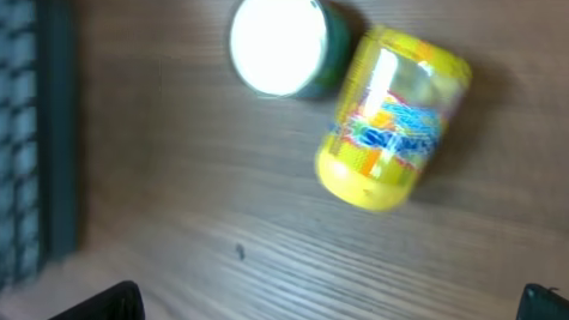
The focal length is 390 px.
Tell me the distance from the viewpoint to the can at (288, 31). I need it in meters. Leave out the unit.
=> 0.248
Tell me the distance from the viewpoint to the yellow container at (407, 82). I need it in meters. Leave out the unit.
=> 0.191
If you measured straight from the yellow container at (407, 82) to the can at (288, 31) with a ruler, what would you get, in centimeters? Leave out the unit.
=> 9.7
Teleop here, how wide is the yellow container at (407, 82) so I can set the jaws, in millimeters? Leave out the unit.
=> 57
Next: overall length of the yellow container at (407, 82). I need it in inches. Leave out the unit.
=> 3.6
